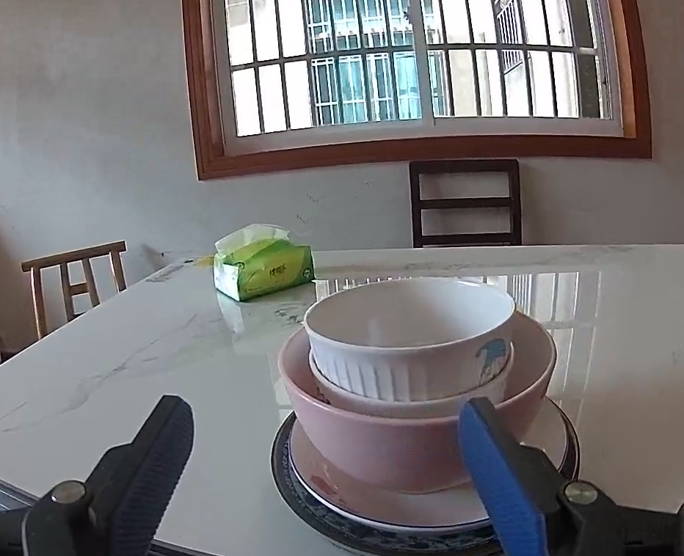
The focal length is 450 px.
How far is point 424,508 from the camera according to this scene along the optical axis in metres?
0.21

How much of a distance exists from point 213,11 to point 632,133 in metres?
1.52

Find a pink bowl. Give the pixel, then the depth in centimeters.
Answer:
(406,432), 17.5 centimeters

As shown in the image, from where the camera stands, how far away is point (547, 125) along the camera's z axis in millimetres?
1349

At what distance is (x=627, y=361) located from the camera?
1.212 feet

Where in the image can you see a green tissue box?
[266,271]

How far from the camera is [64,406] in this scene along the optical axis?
374 millimetres

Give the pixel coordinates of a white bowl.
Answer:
[409,337]

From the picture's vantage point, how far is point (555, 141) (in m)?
1.25

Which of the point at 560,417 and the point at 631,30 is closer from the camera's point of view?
the point at 560,417

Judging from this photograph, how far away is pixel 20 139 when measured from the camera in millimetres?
1482

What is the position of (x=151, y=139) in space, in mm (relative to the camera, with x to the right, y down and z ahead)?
(-661, -488, 1421)

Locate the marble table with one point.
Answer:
(663, 315)

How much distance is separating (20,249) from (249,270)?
163.4cm

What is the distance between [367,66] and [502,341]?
1.49 meters

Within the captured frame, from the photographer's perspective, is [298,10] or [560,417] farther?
[298,10]

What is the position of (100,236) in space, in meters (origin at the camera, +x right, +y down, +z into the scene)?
(-0.928, -0.161, 1.552)

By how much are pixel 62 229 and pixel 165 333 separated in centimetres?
139.4

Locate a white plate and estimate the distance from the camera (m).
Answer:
(552,432), 0.239 m

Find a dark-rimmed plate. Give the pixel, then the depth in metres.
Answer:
(406, 549), 0.182 metres

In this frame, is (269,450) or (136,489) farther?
(269,450)

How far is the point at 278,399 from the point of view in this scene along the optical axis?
383 millimetres

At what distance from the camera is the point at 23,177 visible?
152.9 centimetres
